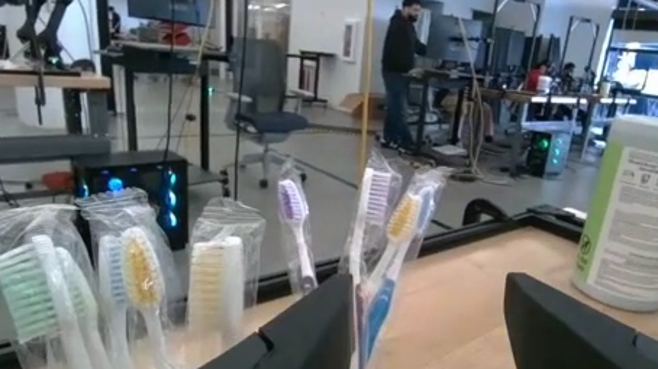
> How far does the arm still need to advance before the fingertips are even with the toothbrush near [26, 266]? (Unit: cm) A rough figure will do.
3
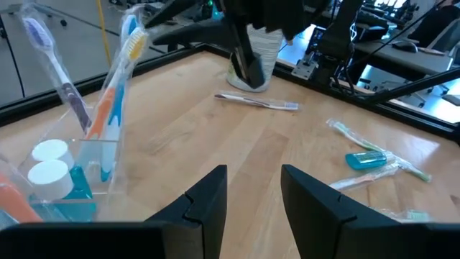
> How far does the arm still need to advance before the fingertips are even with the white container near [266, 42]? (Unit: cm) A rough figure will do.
43
